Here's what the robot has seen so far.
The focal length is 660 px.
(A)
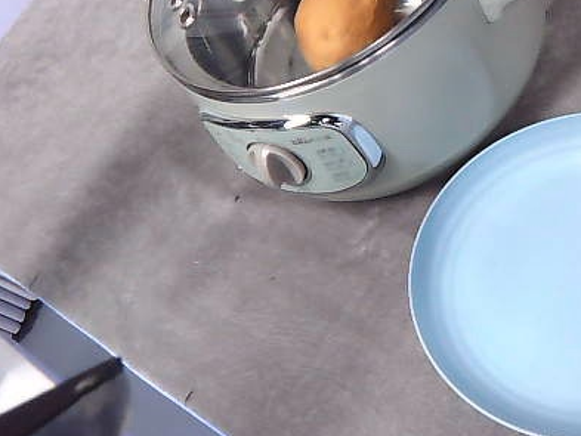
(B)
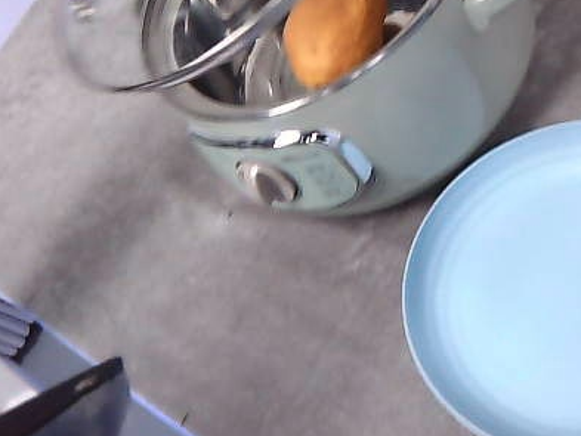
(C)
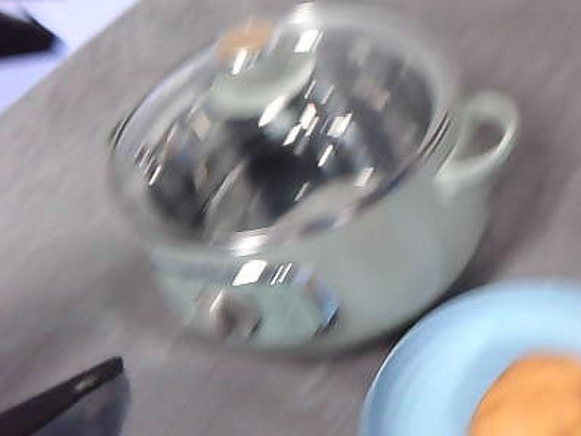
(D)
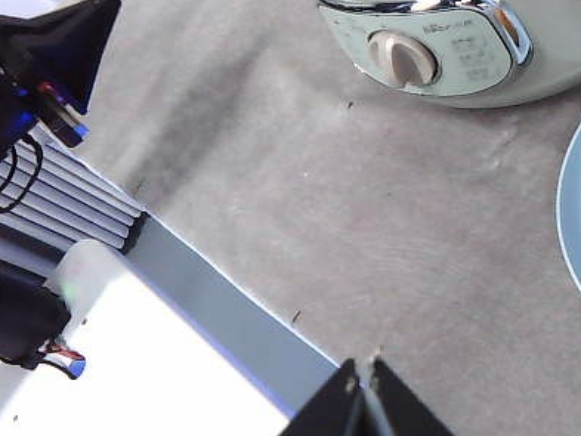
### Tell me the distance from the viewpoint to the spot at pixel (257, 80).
0.546 m.

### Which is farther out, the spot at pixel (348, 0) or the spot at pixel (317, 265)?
The spot at pixel (317, 265).

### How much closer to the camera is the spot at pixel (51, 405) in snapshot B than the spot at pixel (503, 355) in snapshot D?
0.231 m.

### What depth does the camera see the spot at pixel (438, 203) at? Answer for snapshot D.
0.402 m.

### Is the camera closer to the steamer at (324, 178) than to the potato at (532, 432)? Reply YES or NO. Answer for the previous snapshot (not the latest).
NO.

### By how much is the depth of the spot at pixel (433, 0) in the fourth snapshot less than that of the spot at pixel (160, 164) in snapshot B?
0.294 m.

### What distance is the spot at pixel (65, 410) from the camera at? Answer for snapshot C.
0.106 m.

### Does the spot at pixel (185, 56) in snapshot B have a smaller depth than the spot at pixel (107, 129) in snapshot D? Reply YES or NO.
YES.

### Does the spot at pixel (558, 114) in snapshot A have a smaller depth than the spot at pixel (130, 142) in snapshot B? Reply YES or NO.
YES.

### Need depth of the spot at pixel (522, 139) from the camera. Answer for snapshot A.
0.411 m.

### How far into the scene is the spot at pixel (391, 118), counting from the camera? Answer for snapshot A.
0.381 m.

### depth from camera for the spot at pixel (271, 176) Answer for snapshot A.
0.424 m.

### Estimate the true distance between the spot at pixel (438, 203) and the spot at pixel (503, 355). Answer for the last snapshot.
0.105 m.

